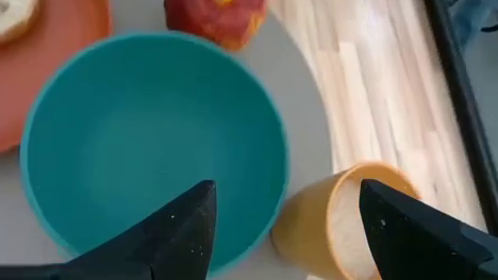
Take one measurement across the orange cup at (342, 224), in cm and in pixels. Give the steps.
Real span ≈ 7.6 cm
Opposite edges: (324, 279), (365, 161)
Span in pixels = sqrt((365 - 324)^2 + (279 - 161)^2) = 125 px
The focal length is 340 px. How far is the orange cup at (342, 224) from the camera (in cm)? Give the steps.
Distance = focal length * real span / span in pixels = 340 * 7.6 / 125 = 20.7 cm
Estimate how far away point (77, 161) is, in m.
0.22
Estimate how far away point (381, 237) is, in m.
0.09
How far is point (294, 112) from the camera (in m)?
0.32
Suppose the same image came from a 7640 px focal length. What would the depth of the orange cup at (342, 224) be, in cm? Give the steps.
Distance = focal length * real span / span in pixels = 7640 * 7.6 / 125 = 464.5 cm
